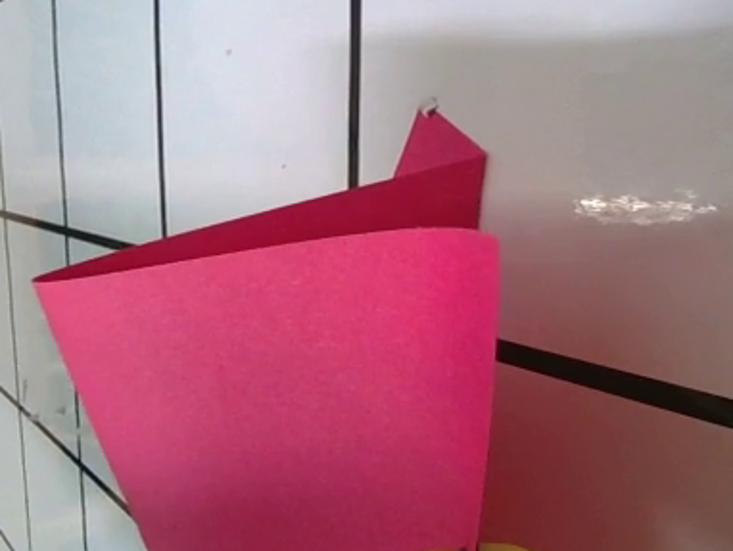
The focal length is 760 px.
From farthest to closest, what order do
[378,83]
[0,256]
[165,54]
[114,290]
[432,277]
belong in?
[0,256] → [165,54] → [378,83] → [114,290] → [432,277]

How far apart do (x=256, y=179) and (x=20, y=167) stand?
0.223 meters

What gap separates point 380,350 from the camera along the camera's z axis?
0.102m

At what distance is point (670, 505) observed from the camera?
104mm

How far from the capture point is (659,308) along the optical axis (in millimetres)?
103

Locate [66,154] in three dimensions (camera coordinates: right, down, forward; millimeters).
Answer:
(-117, -47, 314)

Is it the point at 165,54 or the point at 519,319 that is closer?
the point at 519,319

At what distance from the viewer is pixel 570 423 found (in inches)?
4.63

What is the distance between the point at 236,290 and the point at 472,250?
1.44 inches

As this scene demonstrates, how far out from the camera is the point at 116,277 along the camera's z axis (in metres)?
0.119

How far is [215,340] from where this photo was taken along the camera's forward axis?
0.114 metres

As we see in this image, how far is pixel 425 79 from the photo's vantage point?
0.140 metres

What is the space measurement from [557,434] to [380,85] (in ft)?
0.247

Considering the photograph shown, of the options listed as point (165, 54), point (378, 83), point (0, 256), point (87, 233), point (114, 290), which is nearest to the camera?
point (114, 290)

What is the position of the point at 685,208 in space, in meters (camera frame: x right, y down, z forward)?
(0.043, -0.009, 0.099)

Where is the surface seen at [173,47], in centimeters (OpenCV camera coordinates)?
(-5.4, -6.5, 22.6)

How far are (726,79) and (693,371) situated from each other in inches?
1.52

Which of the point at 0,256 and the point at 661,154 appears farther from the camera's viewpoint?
the point at 0,256

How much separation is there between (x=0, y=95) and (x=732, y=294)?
1.240ft

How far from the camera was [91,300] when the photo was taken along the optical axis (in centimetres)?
12.3

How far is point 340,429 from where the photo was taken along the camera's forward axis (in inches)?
4.31

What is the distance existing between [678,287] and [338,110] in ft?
0.284

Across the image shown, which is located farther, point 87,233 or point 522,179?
point 87,233
